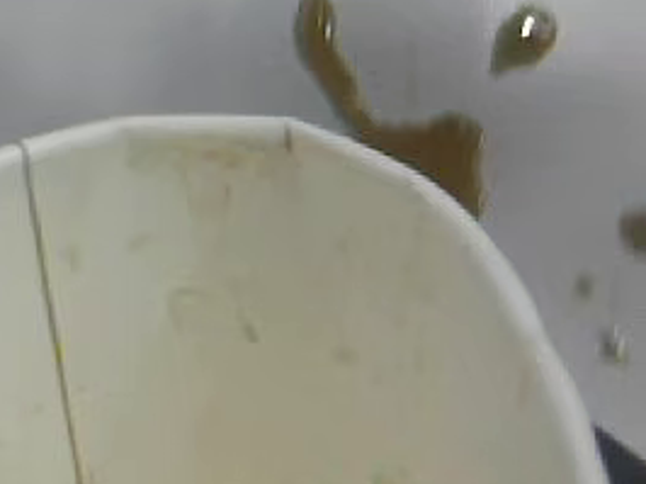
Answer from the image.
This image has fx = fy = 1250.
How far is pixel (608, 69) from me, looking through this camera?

Approx. 0.333 metres

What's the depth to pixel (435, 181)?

Approx. 0.321 metres

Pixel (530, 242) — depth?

Approx. 0.322 metres

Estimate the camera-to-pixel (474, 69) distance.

Approx. 0.330 metres

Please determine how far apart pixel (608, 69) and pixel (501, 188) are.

Approx. 0.043 metres

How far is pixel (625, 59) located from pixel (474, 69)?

Approx. 0.039 metres

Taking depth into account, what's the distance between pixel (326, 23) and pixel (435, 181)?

Approx. 0.050 metres

